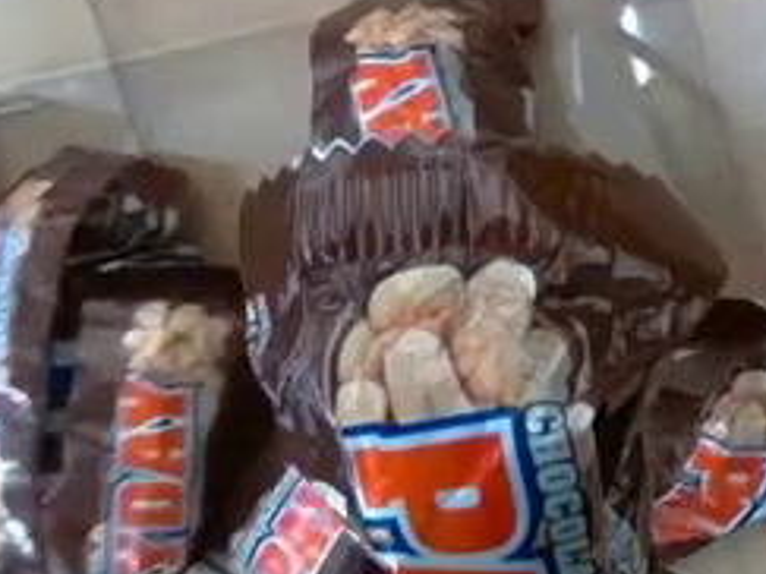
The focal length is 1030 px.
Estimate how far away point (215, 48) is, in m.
0.197
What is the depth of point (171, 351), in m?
0.181
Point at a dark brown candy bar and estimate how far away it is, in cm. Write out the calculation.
Position in the image: (417, 55)
Opposite edges: (313, 67), (530, 57)
Size in pixels = √((530 − 313)² + (67 − 57)²) = 217 px
Actual size ≈ 3.4 cm
Distance = focal length × actual size ÷ size in pixels = 1030 × 3.4 ÷ 217 = 16.1 cm
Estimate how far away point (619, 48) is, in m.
0.173
